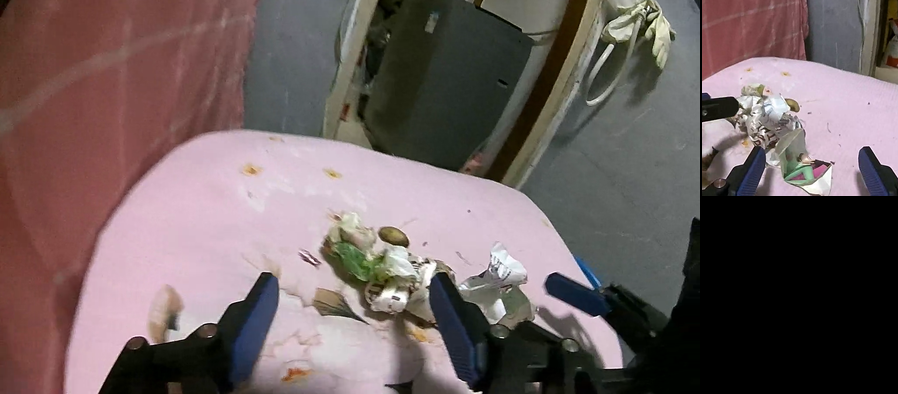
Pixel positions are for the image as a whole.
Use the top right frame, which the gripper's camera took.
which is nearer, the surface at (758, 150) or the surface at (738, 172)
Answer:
The surface at (738, 172).
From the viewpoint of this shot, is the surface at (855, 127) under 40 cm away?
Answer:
Yes.
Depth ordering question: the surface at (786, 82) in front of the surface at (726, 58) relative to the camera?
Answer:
Yes.
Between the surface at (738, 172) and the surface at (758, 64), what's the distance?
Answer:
25.3 cm.
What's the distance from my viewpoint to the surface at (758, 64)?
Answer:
31.1 cm.
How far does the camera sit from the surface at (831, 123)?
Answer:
19.2 cm.
